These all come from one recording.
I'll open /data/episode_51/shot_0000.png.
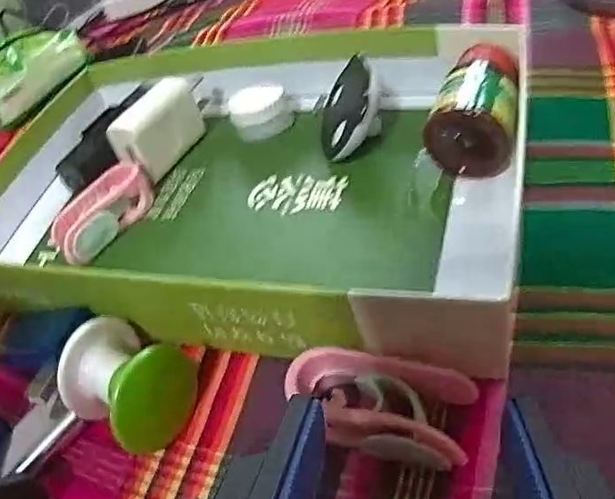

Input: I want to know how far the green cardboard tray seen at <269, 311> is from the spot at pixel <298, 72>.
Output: ~6 in
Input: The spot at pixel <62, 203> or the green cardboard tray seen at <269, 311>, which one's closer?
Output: The green cardboard tray seen at <269, 311>
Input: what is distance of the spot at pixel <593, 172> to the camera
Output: ~7 in
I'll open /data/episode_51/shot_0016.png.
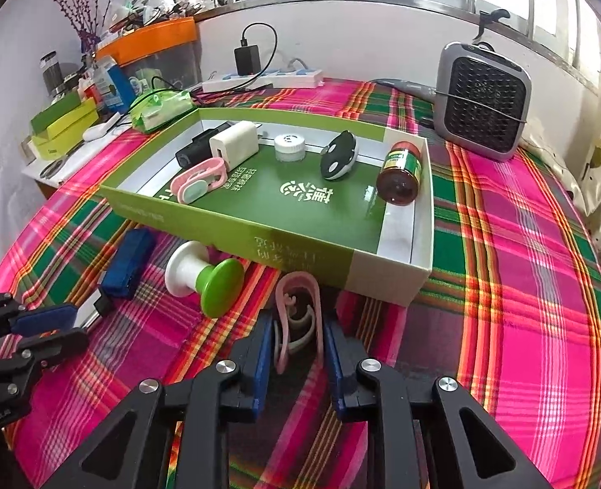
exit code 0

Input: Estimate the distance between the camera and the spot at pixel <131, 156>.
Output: ~7 in
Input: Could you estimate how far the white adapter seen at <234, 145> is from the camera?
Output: ~8 in
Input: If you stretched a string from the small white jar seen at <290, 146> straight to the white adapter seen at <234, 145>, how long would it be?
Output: ~2 in
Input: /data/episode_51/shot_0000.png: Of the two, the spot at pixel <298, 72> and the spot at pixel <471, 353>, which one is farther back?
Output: The spot at pixel <298, 72>
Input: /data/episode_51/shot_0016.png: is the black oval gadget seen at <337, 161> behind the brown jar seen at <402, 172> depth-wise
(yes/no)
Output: Yes
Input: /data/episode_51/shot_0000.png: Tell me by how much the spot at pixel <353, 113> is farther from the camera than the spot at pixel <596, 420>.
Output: ~3 in
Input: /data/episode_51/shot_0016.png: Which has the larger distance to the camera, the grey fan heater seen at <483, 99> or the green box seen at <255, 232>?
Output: The grey fan heater
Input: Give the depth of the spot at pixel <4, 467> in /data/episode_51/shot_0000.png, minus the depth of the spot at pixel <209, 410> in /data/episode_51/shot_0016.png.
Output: 4 in
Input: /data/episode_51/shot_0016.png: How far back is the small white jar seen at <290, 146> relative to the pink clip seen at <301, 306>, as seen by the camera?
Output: ~3 in
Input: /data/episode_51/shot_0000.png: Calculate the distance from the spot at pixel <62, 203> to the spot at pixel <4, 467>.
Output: ~6 in
